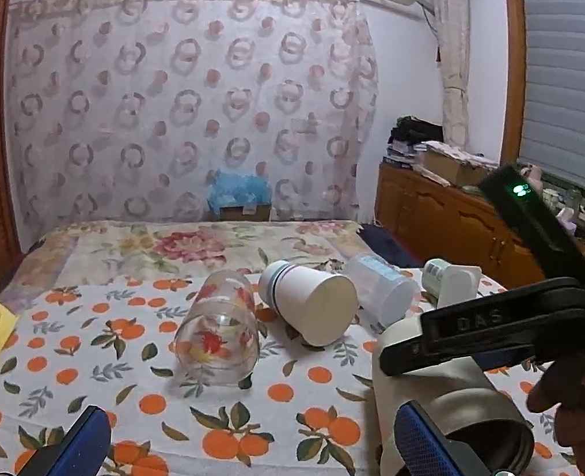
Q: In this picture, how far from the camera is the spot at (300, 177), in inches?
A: 90.7 in or so.
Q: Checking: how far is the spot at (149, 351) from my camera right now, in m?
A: Somewhere near 0.288 m.
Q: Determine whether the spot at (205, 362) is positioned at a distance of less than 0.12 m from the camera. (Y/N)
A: N
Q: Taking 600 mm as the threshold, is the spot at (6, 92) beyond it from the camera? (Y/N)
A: Y
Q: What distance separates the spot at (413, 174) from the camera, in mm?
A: Roughly 2131 mm.
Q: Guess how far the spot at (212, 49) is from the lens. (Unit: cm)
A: It's roughly 189.7 cm from the lens.
